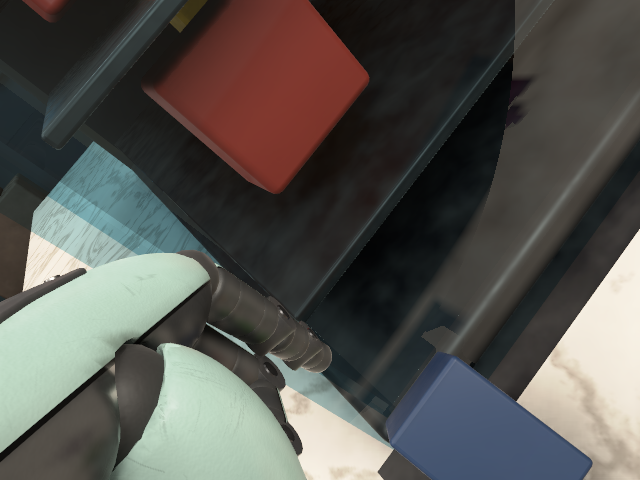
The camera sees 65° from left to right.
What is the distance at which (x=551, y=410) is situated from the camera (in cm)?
32.7

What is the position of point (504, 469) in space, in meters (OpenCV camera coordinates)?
(0.096, 0.119, 0.260)

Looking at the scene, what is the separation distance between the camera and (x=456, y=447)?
264mm

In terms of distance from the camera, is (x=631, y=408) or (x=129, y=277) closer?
(x=129, y=277)

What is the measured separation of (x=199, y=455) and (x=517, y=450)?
0.781 ft

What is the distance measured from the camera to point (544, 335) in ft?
1.180

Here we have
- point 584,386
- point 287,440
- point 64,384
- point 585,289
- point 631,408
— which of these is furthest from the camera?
point 585,289

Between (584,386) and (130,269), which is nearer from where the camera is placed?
(130,269)

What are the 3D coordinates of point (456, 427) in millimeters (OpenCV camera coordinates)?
(72, 99, 266)

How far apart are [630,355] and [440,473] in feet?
0.490

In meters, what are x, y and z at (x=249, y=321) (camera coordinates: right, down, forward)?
(-0.019, 0.022, 0.136)

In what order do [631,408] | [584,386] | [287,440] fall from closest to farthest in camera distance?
1. [287,440]
2. [631,408]
3. [584,386]

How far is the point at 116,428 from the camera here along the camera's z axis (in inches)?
2.63

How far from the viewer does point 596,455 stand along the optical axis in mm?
295

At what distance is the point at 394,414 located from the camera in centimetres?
31.2

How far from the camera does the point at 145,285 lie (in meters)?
0.091

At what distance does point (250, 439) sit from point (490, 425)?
0.735 ft

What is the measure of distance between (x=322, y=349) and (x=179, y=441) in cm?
10.7

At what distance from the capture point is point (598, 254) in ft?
1.208

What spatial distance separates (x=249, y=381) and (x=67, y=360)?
0.081m

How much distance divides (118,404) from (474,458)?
0.239 m

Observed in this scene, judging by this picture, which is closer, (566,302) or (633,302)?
(633,302)

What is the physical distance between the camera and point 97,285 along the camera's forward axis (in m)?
0.084
